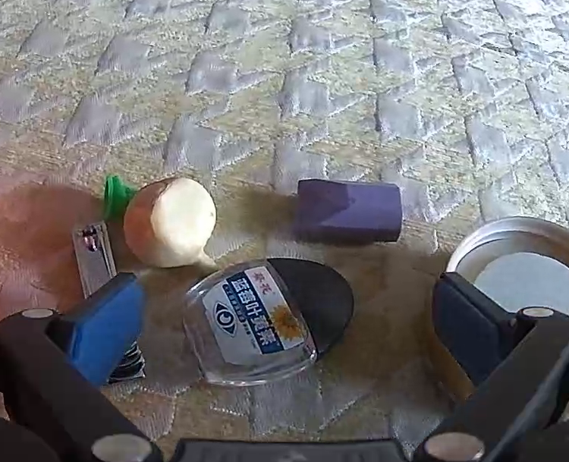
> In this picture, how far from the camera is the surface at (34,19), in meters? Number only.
0.259
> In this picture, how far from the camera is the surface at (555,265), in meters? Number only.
0.187
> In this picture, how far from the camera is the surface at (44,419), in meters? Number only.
0.074
